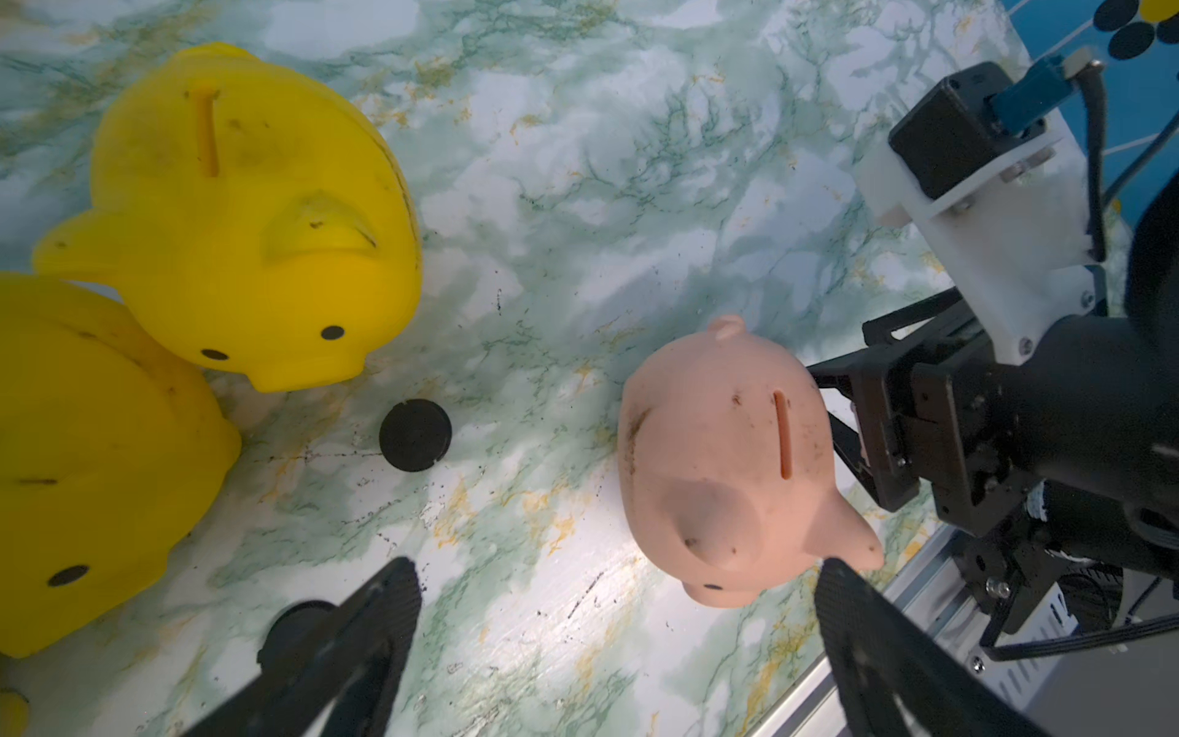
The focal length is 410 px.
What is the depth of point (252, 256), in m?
0.128
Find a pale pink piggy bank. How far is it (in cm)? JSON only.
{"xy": [734, 505], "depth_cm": 14.4}
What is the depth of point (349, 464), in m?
0.213
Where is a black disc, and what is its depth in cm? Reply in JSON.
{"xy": [415, 428], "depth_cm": 21.9}
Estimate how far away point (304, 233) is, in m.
0.125
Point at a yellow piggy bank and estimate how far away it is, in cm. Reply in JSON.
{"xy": [247, 231], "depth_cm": 12.7}
